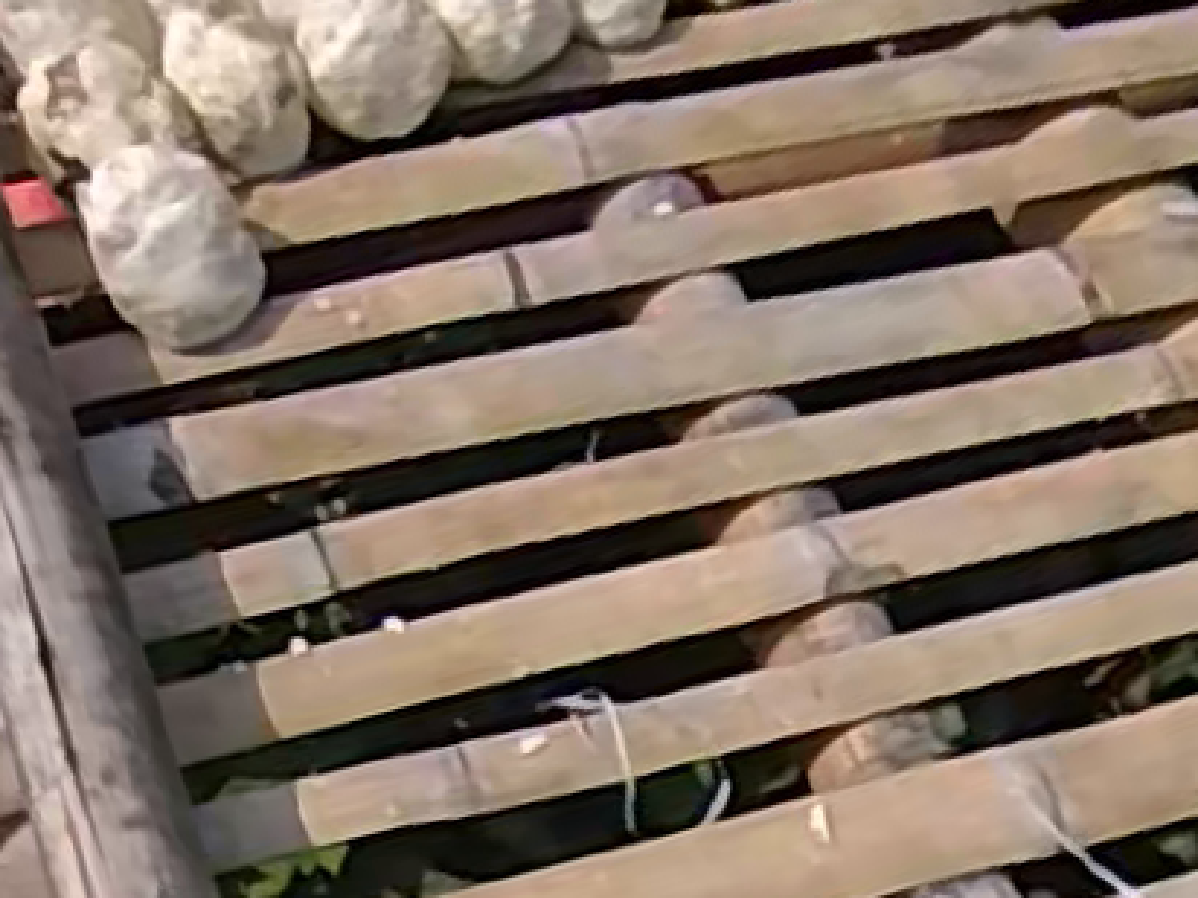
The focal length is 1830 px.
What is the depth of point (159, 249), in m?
0.76
